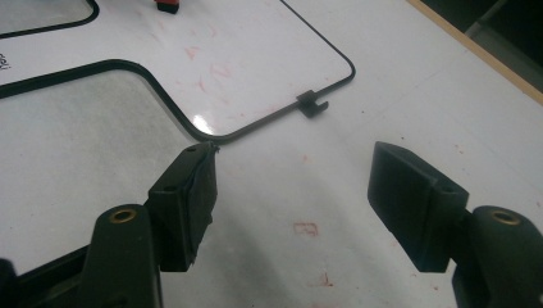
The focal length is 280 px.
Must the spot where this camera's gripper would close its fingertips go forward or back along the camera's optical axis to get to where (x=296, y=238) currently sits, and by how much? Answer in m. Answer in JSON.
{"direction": "forward", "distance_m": 0.034}

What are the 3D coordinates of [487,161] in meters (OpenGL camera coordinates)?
(0.184, -0.006, -0.235)

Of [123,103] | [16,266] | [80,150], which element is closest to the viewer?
[16,266]

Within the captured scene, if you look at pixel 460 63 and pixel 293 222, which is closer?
pixel 293 222

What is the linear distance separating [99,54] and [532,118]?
1.344ft

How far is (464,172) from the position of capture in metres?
0.217

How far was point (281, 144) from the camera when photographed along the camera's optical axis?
177 mm

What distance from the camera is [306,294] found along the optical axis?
0.436ft

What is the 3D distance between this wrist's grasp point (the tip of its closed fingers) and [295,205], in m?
0.050

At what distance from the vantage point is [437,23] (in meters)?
0.382

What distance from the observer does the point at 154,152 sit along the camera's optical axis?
0.488 ft

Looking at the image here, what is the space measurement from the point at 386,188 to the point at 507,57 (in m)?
1.626

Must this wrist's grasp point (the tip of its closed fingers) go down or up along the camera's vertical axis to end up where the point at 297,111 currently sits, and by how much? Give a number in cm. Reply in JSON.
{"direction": "up", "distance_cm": 3.7}

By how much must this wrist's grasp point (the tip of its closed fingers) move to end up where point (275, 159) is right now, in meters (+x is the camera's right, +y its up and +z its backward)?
(-0.006, 0.003, -0.057)

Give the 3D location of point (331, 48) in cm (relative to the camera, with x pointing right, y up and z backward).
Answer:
(5.4, 9.5, -25.0)

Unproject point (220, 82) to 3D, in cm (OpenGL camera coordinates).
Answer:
(-3.3, 4.7, -18.6)

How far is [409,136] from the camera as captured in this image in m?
0.220

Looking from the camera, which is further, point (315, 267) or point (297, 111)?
point (297, 111)

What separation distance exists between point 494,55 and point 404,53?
139.2cm

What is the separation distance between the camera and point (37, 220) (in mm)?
117

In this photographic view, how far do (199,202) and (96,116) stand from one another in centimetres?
10.5

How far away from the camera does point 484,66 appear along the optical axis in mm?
336

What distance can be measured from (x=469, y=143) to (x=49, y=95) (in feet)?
1.009

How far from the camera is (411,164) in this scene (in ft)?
0.261

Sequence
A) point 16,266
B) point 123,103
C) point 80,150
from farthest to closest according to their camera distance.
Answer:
point 123,103
point 80,150
point 16,266

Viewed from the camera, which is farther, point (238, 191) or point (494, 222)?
point (238, 191)

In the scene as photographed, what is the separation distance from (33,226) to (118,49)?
11.4 centimetres
